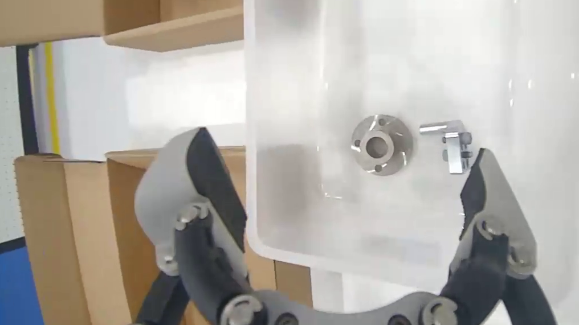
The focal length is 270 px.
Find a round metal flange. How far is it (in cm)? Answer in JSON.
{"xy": [381, 143], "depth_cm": 23.3}
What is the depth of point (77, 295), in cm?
40.0
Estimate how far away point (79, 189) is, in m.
0.332
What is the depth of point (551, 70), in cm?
19.6
